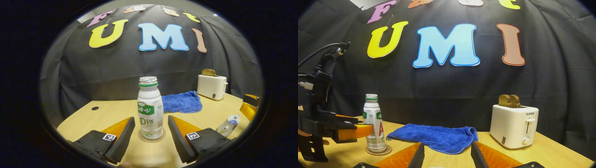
3D distance between the blue towel seen at column 436, row 137 and the bottle seen at column 375, row 121:
0.25 metres
3D distance between the coaster seen at column 386, row 152 and the surface at column 348, row 63:
0.78 metres
3D distance between the surface at column 371, row 56 and the surface at column 385, row 27:
0.28 metres
